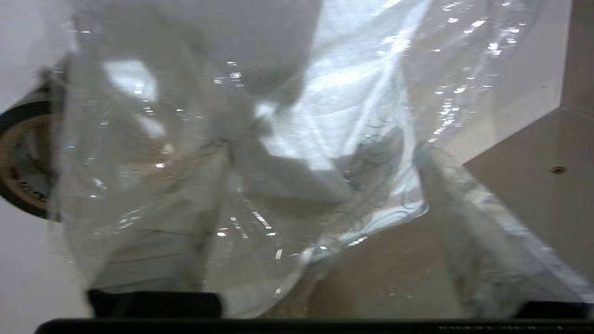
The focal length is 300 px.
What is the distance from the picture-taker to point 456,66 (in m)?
0.168

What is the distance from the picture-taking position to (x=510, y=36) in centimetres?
16.0

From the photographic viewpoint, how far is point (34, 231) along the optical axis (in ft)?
0.478

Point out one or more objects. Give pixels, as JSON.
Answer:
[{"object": "black tape roll", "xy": [19, 162]}]

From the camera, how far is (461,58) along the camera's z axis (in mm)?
165

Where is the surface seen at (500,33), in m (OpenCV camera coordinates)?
(0.108, -0.072, 0.158)

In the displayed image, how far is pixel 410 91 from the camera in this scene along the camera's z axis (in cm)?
16.2

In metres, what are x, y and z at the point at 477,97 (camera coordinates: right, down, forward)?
(0.108, -0.042, 0.177)

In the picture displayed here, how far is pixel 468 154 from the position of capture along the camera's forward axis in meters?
0.203

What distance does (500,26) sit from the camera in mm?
156

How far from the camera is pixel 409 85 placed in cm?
15.9
